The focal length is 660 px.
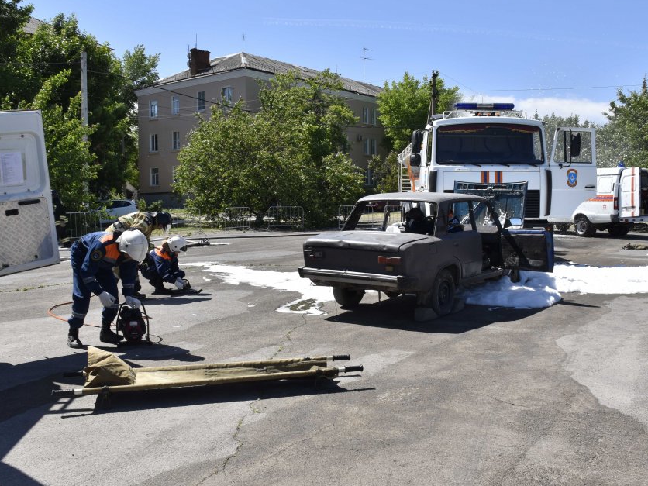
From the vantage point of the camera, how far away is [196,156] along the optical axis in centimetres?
3119

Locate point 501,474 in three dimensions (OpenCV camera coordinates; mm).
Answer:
(1086, 1414, 4007)

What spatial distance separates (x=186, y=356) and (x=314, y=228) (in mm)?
24559

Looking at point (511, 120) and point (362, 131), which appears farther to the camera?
point (362, 131)

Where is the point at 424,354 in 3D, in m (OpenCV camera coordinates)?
(1.05, 1.17, 6.86)

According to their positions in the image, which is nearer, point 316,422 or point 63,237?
point 316,422

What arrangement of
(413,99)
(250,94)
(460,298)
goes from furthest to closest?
1. (413,99)
2. (250,94)
3. (460,298)

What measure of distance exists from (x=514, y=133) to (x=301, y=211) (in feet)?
59.5

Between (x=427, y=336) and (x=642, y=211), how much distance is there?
64.2ft

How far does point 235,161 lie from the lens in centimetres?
3098

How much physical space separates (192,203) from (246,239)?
762 centimetres

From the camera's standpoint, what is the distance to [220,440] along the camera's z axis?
4.62 metres

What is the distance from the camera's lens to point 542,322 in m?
8.45

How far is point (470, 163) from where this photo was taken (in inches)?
542

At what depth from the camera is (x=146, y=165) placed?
2019 inches

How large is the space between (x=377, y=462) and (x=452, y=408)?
3.94ft

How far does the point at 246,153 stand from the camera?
3128 cm

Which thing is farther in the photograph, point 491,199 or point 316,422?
point 491,199

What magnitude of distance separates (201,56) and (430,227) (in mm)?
42980

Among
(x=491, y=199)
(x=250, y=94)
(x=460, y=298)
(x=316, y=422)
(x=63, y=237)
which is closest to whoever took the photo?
(x=316, y=422)

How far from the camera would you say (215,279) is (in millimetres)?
12724

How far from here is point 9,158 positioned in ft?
22.8

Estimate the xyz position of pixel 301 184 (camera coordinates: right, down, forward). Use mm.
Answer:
(-1091, -2824, 31429)
